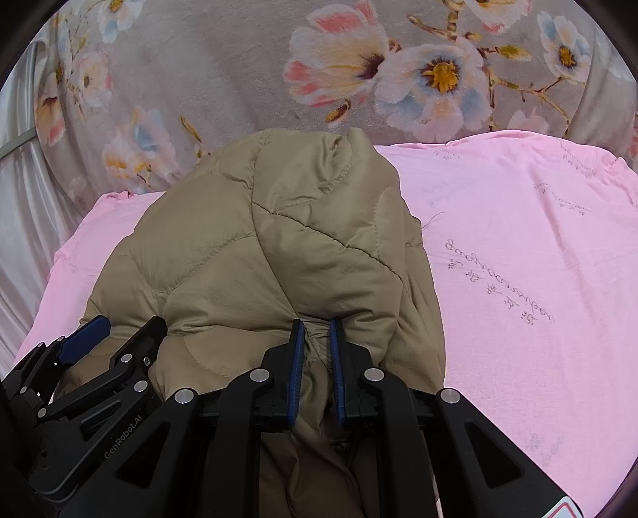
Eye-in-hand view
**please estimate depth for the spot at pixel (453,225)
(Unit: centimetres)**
21.3 cm.

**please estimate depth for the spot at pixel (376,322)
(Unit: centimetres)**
10.7 cm.

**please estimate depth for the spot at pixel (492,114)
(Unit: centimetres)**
30.5 cm.

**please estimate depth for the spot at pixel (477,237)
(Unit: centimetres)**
19.6 cm.

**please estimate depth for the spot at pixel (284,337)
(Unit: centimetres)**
11.8 cm.

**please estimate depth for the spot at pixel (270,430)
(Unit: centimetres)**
6.0 cm.

